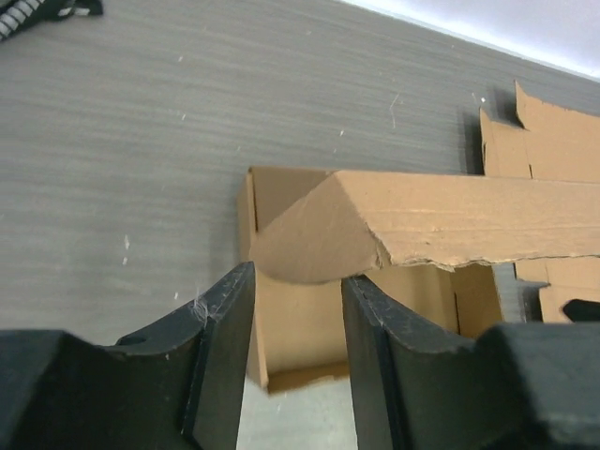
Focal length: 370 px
Question: find the forward offset of the brown cardboard box at (x=317, y=227) from the fingertips along the gripper's pointing direction
Give it in mm. Leave out the unit.
Answer: 20

Question: How far do the fingertips need to slide left or right to match up with the brown cardboard box at (x=317, y=227) in mm?
Answer: 9 right

